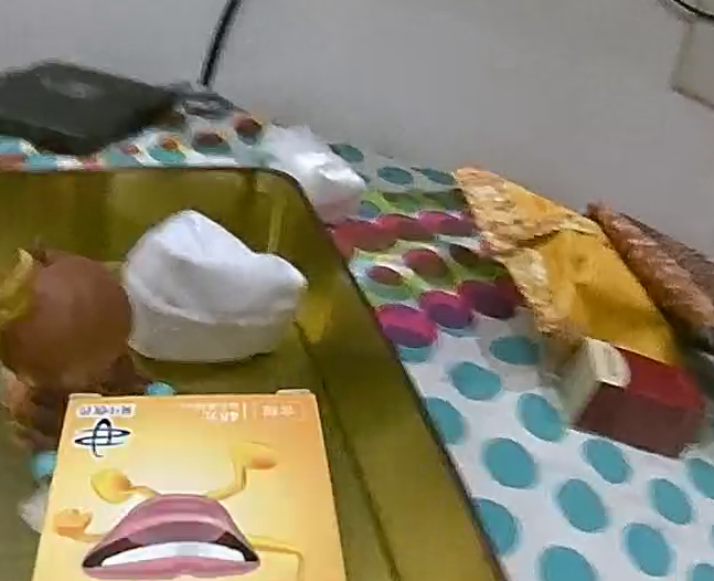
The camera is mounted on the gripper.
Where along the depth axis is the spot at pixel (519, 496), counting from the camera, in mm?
Roughly 240 millimeters from the viewpoint.
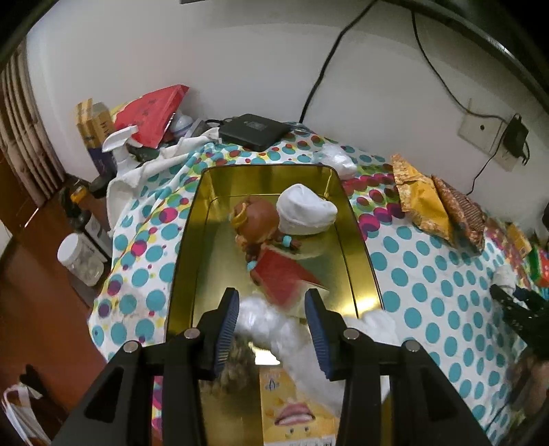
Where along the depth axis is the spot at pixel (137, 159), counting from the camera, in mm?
Roughly 369 millimeters from the viewpoint.
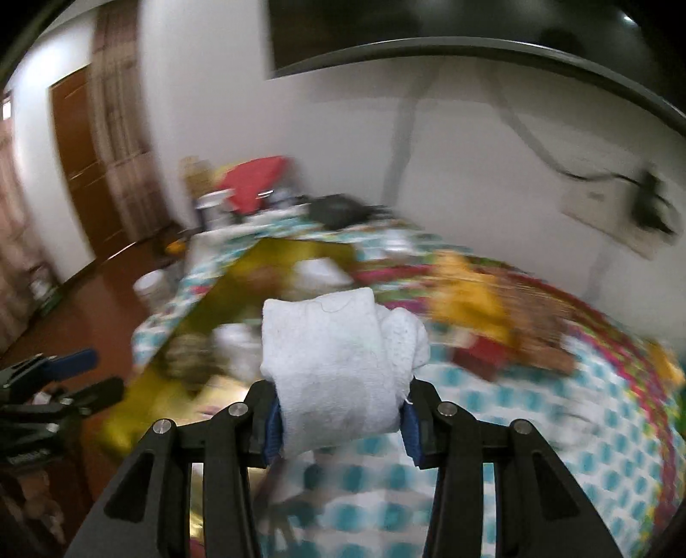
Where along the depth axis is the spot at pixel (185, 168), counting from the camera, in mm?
Roughly 474 millimeters from the viewpoint.
